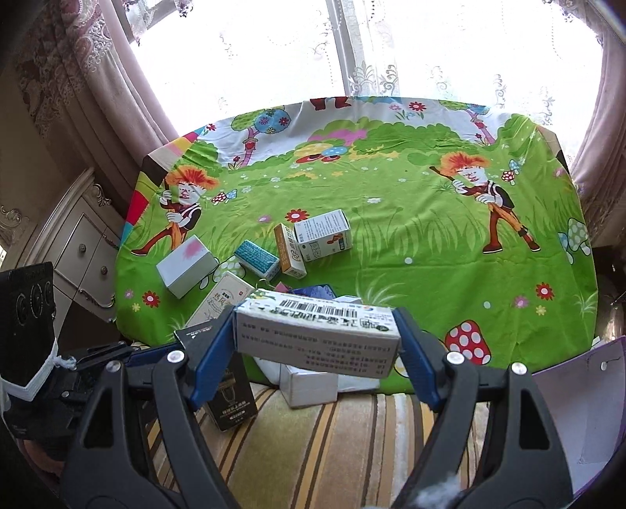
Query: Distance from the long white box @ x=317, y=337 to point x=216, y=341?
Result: It comes to 4.2 centimetres.
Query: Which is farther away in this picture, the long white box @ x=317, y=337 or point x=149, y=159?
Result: Looks like point x=149, y=159.
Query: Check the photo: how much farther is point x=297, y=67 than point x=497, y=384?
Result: Point x=297, y=67 is 51.1 centimetres farther back.
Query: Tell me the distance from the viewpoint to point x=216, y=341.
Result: Its depth is about 8.4 centimetres.
